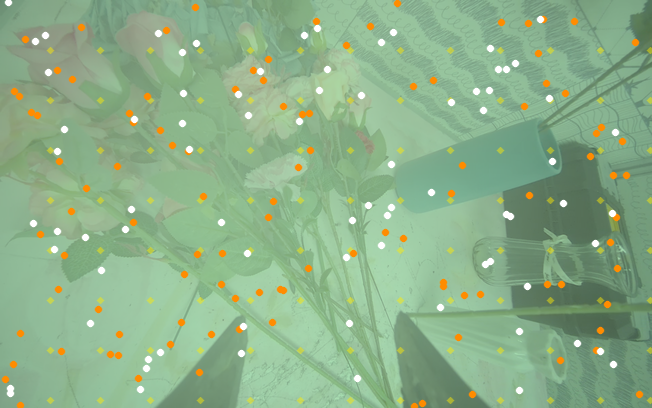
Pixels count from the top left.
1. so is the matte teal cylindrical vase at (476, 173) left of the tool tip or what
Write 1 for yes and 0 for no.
0
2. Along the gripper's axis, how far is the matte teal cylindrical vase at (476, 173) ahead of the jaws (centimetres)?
The matte teal cylindrical vase at (476, 173): 24.3 centimetres.
